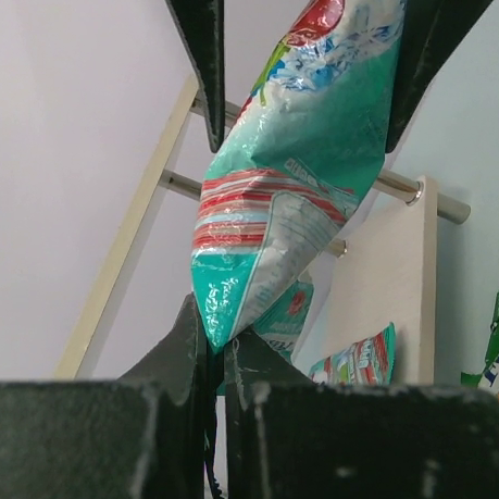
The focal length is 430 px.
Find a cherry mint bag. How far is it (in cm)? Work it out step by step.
Position in the image: (296, 166)
Opposite edges: (234, 126), (362, 198)
Span in pixels = √((362 - 234)² + (198 - 126)²) = 147 px
Actual span ≈ 4.3 cm
Distance from the camera = focal length × actual span / span in pixels = 430 × 4.3 / 147 = 12.6 cm
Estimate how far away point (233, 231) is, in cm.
10.8
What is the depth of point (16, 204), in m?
0.717
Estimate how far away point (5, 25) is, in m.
0.643
